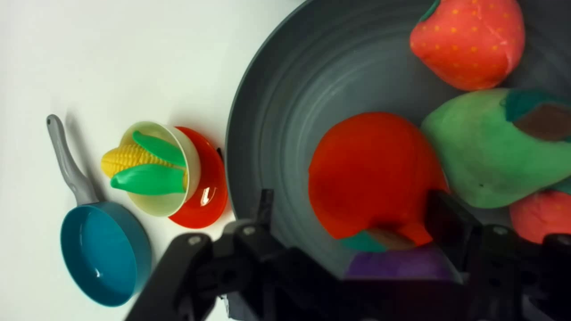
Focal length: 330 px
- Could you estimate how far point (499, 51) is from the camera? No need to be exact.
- That's 6 inches.
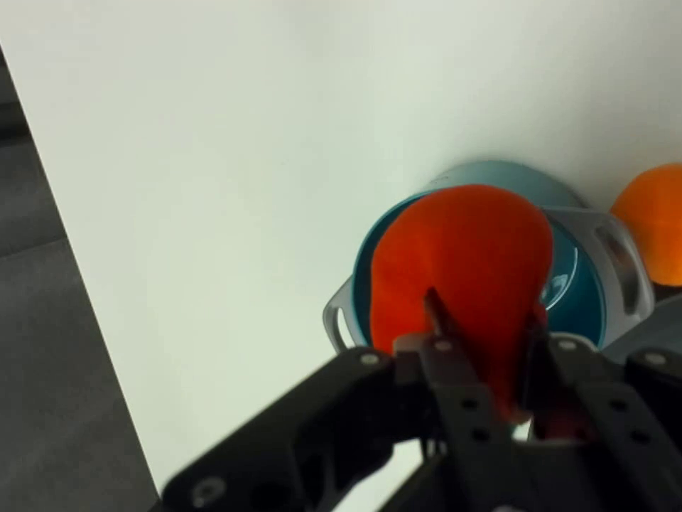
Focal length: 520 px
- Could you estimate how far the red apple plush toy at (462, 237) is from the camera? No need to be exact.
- That's 6 inches.
